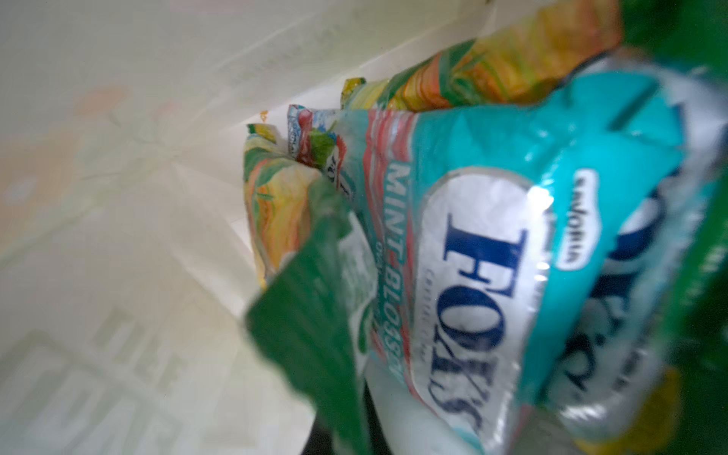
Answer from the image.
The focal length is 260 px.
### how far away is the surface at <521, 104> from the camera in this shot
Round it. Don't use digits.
six centimetres

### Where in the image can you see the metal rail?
not in view

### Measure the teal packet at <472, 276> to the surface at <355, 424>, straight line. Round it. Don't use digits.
four centimetres

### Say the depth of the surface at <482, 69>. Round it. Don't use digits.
seven centimetres

